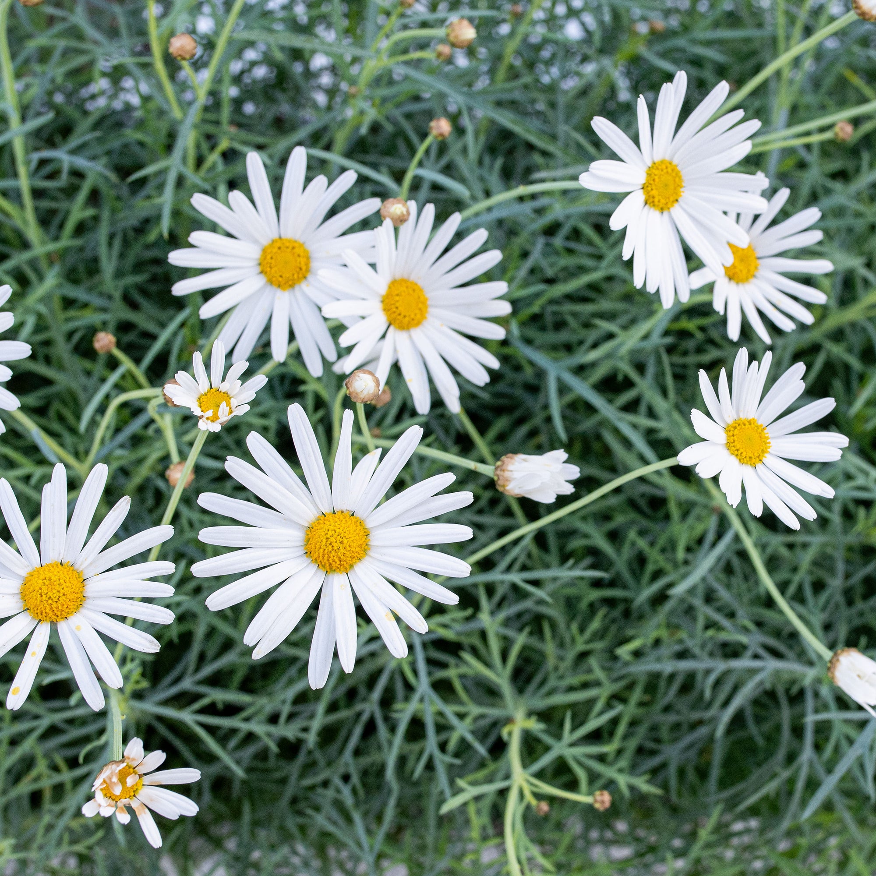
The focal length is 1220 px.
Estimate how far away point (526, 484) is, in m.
0.250
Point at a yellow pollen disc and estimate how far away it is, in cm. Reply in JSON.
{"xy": [336, 541], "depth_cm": 24.2}
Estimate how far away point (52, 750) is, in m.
0.321
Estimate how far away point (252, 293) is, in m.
0.274
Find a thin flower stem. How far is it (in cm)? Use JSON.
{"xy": [766, 575], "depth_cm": 26.2}
